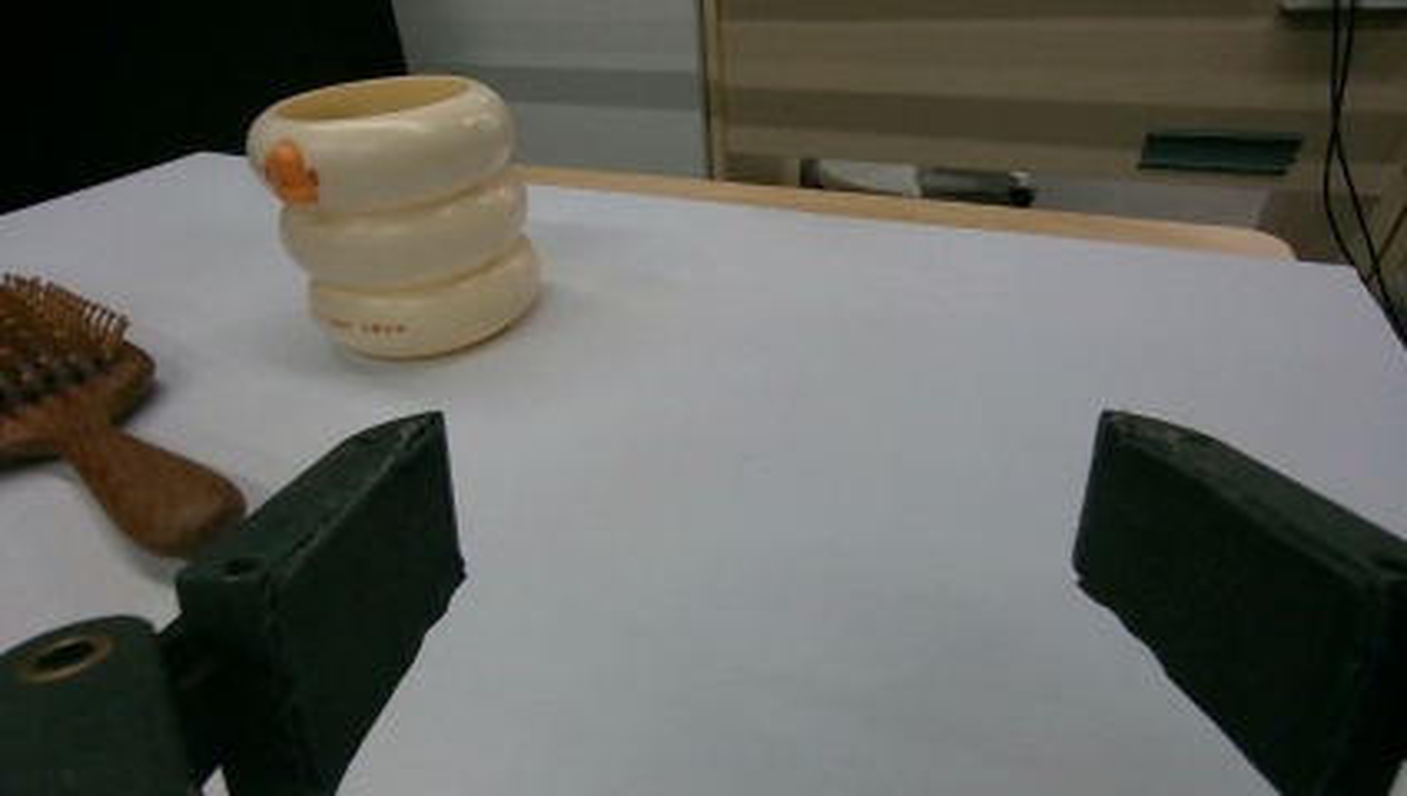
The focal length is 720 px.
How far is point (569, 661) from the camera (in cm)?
18.3
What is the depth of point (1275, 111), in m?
1.13
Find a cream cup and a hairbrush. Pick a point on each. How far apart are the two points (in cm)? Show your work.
Cream cup: at (373, 144), depth ~ 25.9 cm
Hairbrush: at (74, 373), depth ~ 28.2 cm
Gap across the image ~ 15.3 cm
Depth gap = 28.2 - 25.9 = 2.3 cm
Distance = sqrt(gap across the image**2 + depth gap**2) = sqrt(15.3**2 + 2.3**2) = 15.5 cm
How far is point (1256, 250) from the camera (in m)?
0.40
